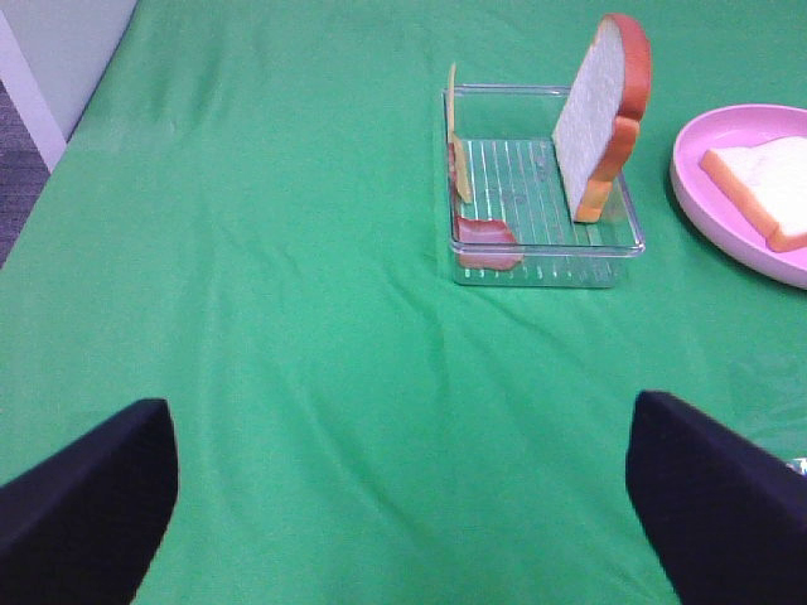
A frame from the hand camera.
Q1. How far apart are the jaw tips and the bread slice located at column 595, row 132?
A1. It's 16 in.

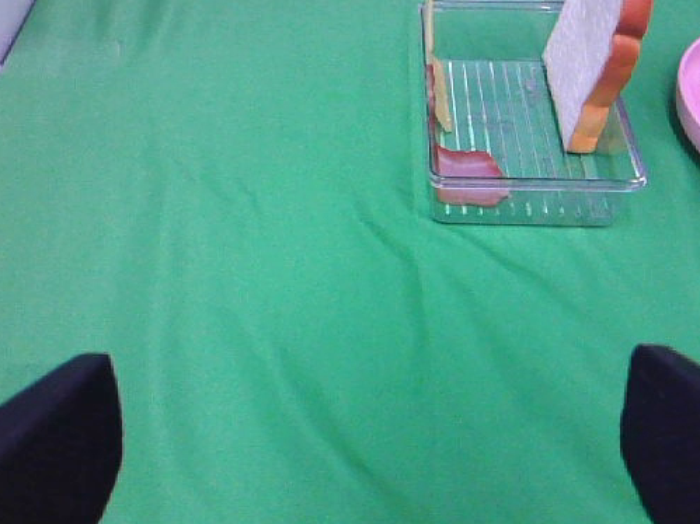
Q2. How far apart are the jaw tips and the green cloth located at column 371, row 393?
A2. It's 11 in.

